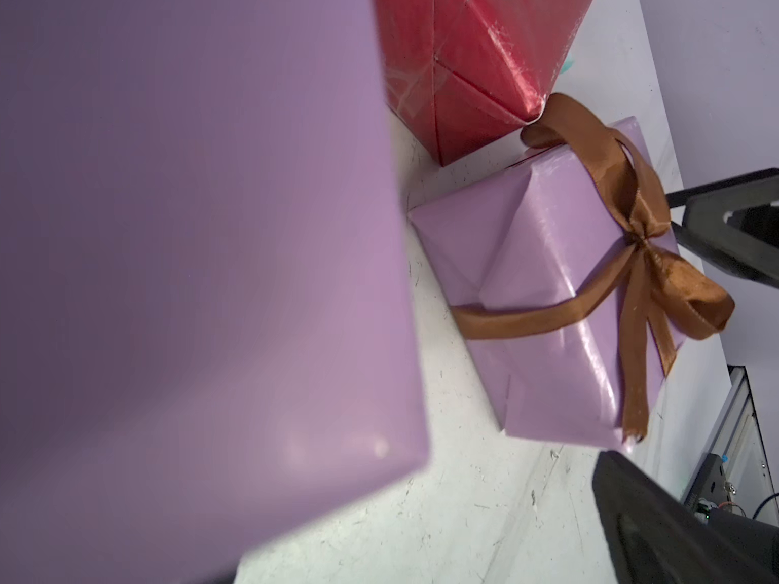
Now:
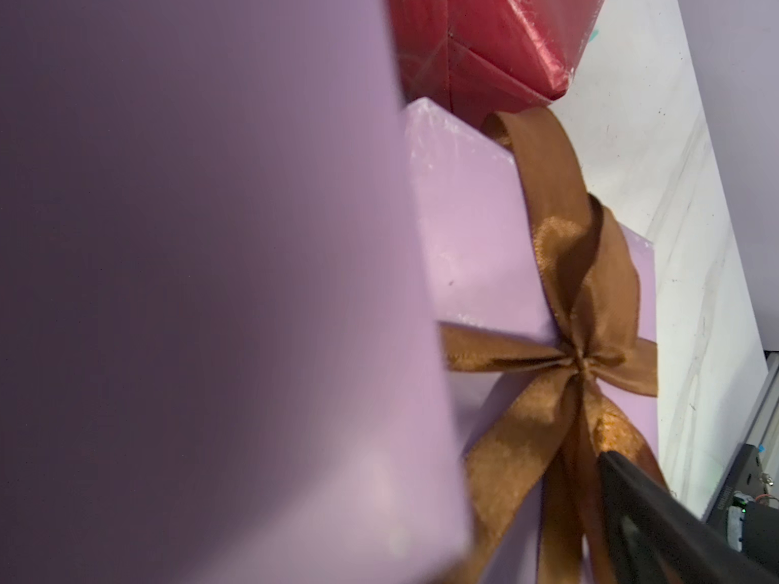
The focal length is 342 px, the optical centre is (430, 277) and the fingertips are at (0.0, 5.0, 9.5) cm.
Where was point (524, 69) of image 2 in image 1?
[502, 93]
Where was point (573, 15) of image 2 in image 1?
[546, 47]
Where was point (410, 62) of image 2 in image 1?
[399, 80]
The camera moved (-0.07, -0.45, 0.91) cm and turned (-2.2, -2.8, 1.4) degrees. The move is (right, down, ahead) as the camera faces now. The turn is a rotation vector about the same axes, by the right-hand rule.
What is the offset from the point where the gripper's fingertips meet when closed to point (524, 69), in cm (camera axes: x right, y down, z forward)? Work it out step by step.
Match in image 1: (502, 93)
Lens distortion: small
Without the rotation = (502, 93) rotated by (2.2, 2.8, -1.4) degrees = (517, 71)
Shift in x = 517 − 524 = -7 px, too small to triangulate
Estimated depth ≈ 13.6 cm
Right of the camera ≈ 3.8 cm
Down from the camera ≈ -7.7 cm
Offset = (right, down, depth) − fingertips = (3.8, -7.7, 13.6) − (0.0, 5.0, 9.5) = (3.8, -12.7, 4.1) cm
Between the fingers? no
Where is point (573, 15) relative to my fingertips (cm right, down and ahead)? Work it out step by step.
Match in image 1: (546, 47)
Lens distortion: small
Without the rotation = (546, 47) rotated by (2.2, 2.8, -1.4) degrees = (562, 20)
Shift in x = 562 − 573 = -11 px
Pixels from centre = 562 − 430 = 132 px
Depth = (focal length × move right − pixels from centre × move ahead) / shift = (342 × (-0.07) − 132 × 0.91) / (-11) = (-23.94 − 120.12) / (-11) = -144.06 / (-11) = 13.1 cm
Right of the camera ≈ 5.5 cm
Down from the camera ≈ -9.4 cm
Offset = (right, down, depth) − fingertips = (5.5, -9.4, 13.1) − (0.0, 5.0, 9.5) = (5.5, -14.4, 3.6) cm
Between the fingers? no
